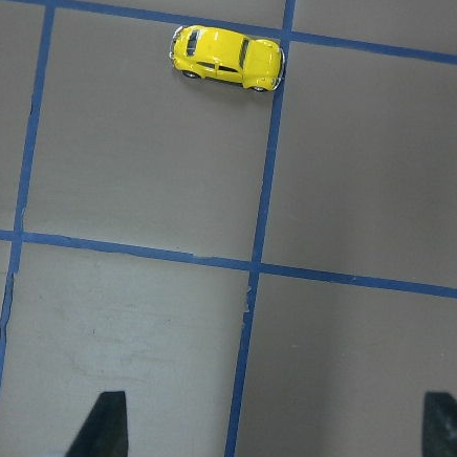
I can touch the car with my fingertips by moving 4.3 cm left, 18.9 cm up and 31.9 cm forward.
